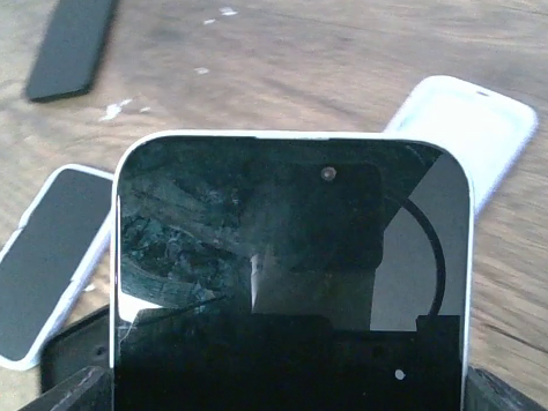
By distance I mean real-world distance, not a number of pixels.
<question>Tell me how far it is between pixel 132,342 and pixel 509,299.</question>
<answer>That's roughly 8.8 inches.</answer>
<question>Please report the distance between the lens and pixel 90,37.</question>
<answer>The camera is 17.7 inches from pixel 90,37.</answer>
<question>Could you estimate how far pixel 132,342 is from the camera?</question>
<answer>It's about 3.5 inches away.</answer>
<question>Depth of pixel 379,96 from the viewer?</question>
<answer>Estimated at 13.2 inches.</answer>
